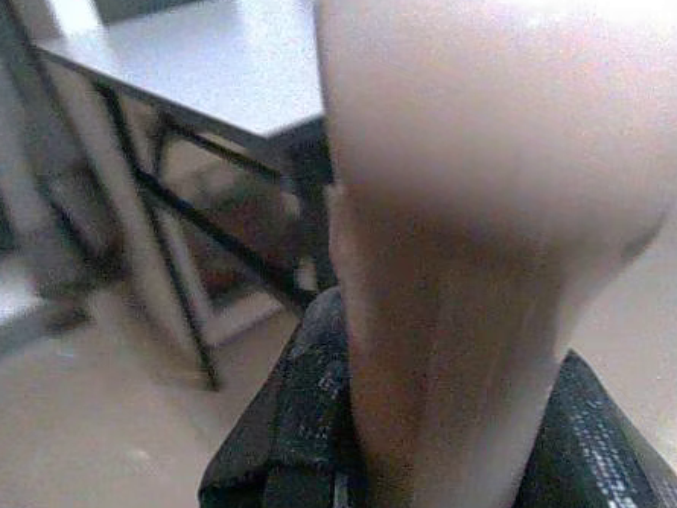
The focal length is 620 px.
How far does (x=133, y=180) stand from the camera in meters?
0.967

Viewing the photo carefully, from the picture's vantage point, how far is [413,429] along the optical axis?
0.058m

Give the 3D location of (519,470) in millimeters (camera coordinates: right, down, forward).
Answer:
(19, 23, 63)

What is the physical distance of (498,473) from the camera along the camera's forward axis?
0.060 meters

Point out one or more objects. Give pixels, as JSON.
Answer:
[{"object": "pink broom handle", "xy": [486, 221]}]

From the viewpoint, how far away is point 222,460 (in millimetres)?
66

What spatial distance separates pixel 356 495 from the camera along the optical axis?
6.6 centimetres

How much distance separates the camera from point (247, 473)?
6.1cm

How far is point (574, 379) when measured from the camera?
0.069 m

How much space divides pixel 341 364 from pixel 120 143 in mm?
950

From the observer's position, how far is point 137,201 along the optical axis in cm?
106.5

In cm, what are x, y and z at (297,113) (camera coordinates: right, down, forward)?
(-2.9, -10.1, 45.5)
